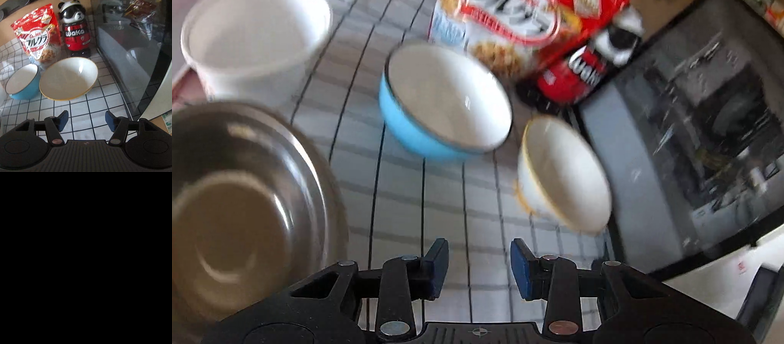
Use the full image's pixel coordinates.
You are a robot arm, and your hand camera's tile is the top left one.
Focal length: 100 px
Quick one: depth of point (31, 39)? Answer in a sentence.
The camera is separated from point (31, 39) by 12.9in.

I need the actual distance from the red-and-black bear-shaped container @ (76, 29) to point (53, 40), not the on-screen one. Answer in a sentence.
Going straight from the red-and-black bear-shaped container @ (76, 29) to point (53, 40) covers 3.6in.

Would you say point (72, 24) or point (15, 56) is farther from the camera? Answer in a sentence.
In this photo, of point (72, 24) and point (15, 56), the more distant one is point (15, 56).

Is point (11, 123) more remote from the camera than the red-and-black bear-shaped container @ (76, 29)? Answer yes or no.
no

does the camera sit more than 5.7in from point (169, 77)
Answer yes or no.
no

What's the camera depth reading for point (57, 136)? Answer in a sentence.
From where the picture was taken, point (57, 136) is about 2.4in away.

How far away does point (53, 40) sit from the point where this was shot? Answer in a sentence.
Point (53, 40) appears at a camera distance of 12.9in.

